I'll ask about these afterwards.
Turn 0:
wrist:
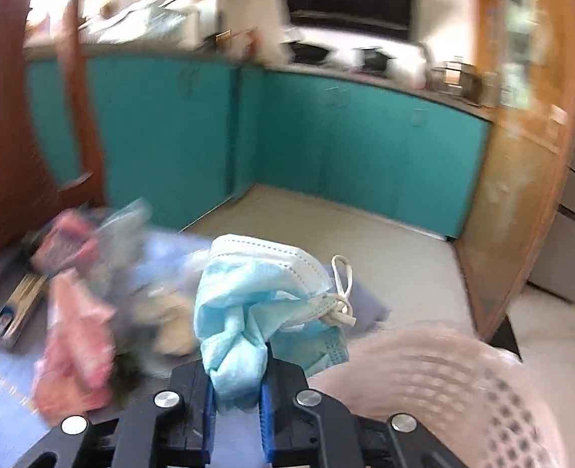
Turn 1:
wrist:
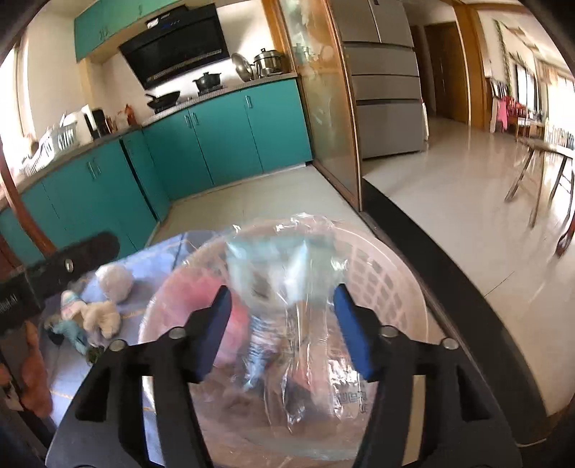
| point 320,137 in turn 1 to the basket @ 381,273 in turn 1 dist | 53.9 in |
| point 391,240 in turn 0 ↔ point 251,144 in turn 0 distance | 36.2 in |
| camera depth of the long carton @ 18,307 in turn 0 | 9.6 in |
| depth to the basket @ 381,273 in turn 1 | 8.7 in |
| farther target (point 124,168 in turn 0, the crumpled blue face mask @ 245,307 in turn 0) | Point 124,168 in turn 0 |
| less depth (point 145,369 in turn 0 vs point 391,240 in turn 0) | Point 145,369 in turn 0 |
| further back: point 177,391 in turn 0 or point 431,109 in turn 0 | Point 431,109 in turn 0 |
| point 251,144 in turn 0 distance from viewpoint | 66.4 in |
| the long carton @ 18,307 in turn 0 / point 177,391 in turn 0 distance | 12.6 in |
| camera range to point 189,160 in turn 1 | 62.2 in |
